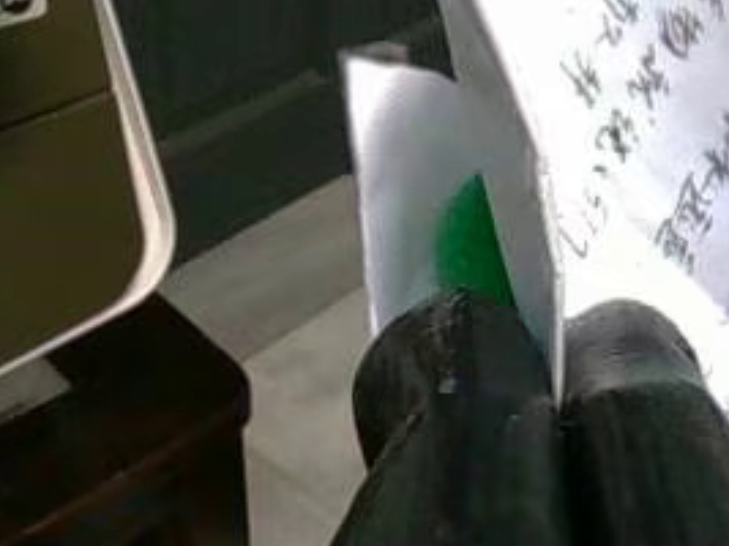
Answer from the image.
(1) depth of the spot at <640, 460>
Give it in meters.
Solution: 0.069 m
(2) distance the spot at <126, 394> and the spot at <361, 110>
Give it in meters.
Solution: 0.434 m
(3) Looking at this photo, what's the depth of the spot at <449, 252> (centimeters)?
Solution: 11.3 cm
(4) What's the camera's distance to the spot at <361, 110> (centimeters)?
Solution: 11.7 cm
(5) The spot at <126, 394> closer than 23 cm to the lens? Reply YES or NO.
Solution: NO
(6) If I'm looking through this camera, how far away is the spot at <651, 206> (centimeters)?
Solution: 11.0 cm
